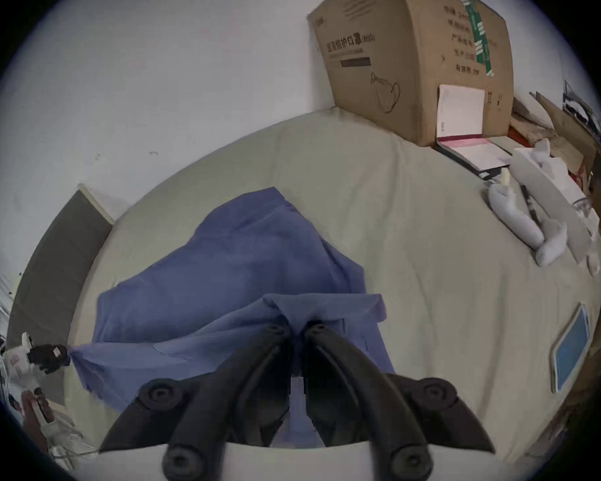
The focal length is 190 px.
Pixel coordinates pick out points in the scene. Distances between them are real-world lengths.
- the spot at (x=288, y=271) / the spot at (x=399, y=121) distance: 19.2 inches.
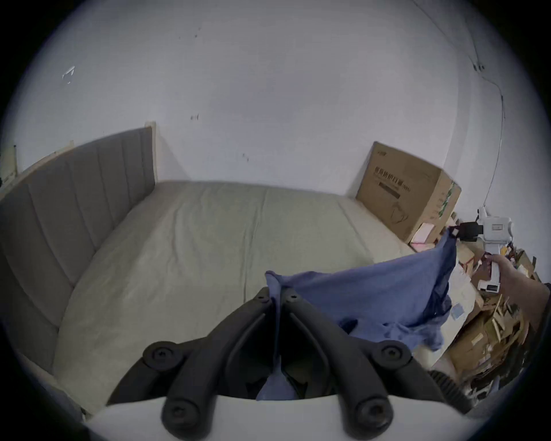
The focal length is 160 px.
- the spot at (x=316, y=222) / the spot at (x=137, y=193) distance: 36.1 inches.
